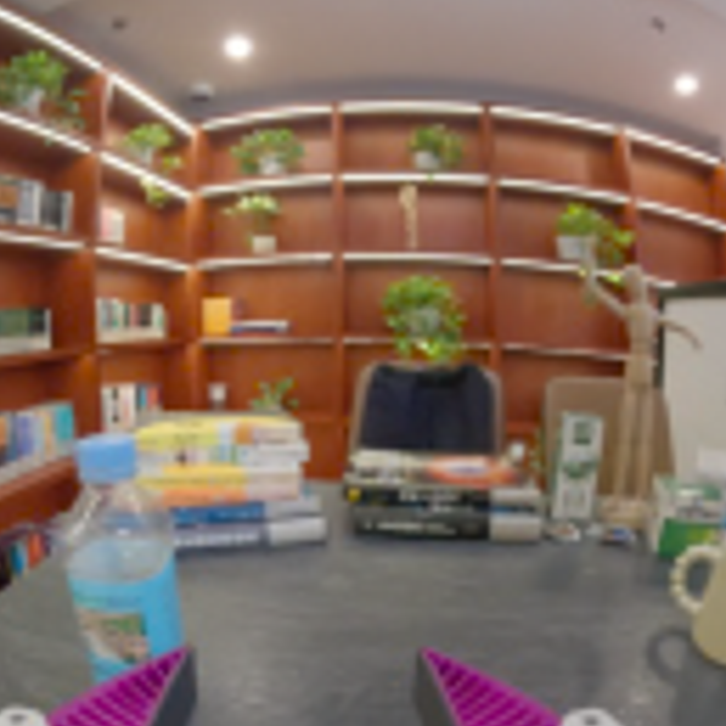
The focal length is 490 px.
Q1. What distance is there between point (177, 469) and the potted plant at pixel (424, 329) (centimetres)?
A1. 200.8

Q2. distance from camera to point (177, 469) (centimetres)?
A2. 48.1

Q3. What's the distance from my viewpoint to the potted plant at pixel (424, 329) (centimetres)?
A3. 240.6

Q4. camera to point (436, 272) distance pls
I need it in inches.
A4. 101.7

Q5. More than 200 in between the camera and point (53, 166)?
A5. No.

